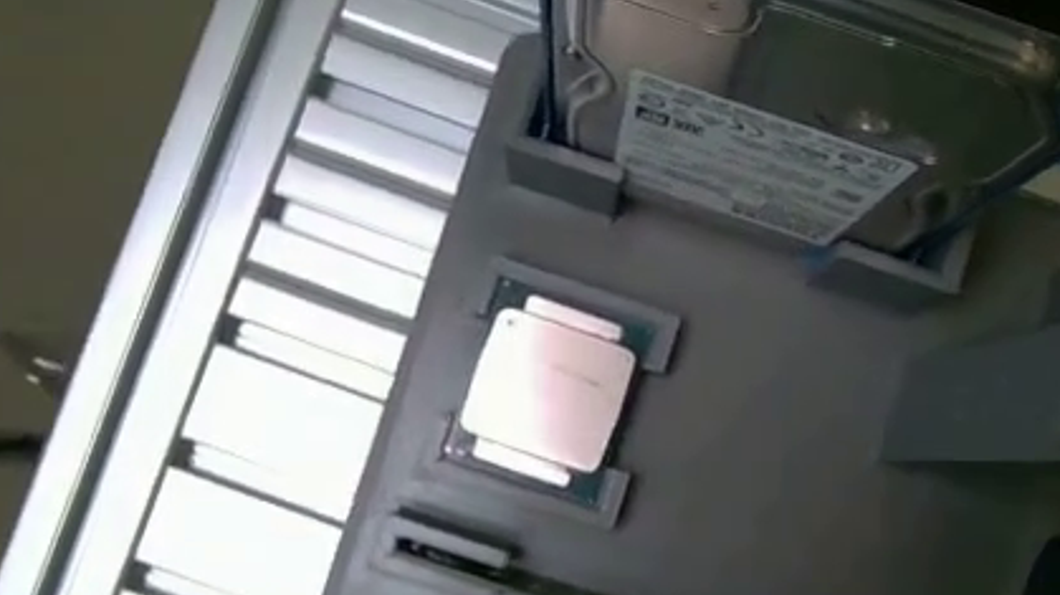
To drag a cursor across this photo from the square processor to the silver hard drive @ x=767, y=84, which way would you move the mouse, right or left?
right

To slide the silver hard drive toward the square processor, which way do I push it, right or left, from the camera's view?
left

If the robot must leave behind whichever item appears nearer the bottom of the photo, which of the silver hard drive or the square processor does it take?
the silver hard drive

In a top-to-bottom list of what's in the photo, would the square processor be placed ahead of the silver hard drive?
no

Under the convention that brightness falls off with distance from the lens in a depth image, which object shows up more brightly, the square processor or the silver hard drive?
the silver hard drive

